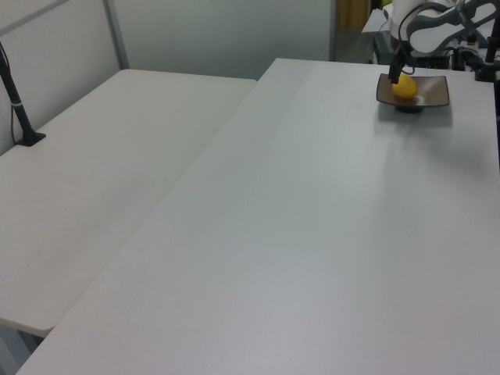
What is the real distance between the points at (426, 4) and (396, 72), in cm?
23.1
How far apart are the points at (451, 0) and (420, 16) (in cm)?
8.1
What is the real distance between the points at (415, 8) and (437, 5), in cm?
6.9
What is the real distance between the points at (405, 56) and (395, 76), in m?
0.06
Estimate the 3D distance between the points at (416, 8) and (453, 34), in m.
0.15
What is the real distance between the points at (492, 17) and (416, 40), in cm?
16.9
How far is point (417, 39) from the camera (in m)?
1.13
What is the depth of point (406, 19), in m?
1.22
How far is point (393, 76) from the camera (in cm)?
137.1
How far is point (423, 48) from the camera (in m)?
1.14
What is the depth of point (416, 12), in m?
1.19
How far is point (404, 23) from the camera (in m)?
1.23
